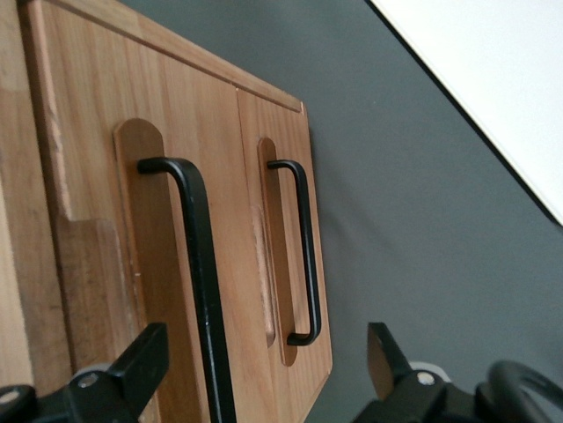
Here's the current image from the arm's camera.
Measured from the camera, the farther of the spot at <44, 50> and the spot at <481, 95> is the spot at <481, 95>.
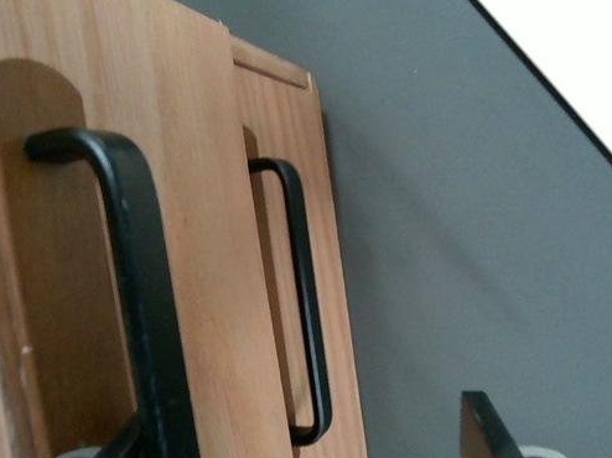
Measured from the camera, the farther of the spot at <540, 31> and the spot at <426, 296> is the spot at <426, 296>.
